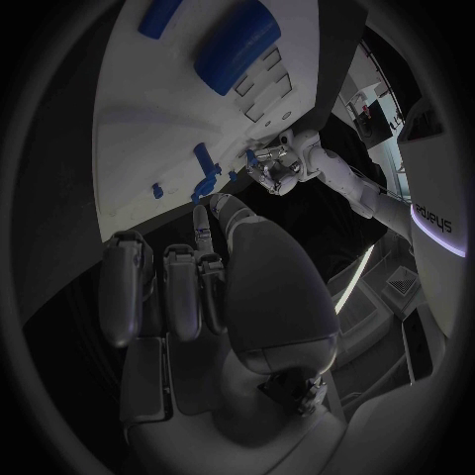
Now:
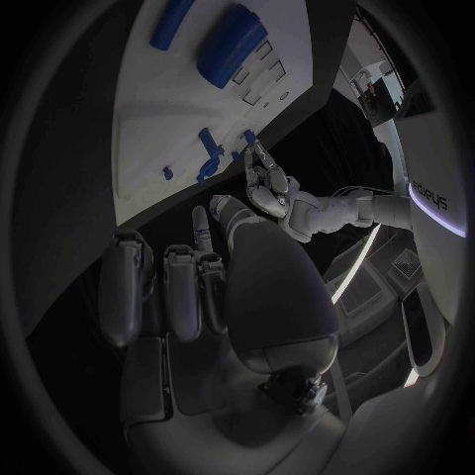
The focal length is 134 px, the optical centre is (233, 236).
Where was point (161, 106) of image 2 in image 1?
[151, 112]
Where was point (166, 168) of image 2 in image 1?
[156, 185]
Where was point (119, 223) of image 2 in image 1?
[104, 239]
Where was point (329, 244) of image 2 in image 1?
[324, 266]
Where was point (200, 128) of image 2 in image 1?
[195, 142]
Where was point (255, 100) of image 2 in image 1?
[258, 116]
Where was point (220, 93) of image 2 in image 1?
[220, 102]
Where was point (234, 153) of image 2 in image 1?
[231, 173]
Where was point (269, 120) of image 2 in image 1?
[269, 140]
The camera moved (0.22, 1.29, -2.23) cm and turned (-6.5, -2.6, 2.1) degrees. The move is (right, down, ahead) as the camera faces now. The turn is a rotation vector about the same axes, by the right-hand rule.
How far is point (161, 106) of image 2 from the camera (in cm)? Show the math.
Same point in image 1: (151, 112)
Lens distortion: too large to triangulate
Depth ≈ 9.5 cm
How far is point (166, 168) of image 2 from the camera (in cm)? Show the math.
Same point in image 1: (156, 185)
Lens distortion: too large to triangulate
Depth ≈ 17.1 cm
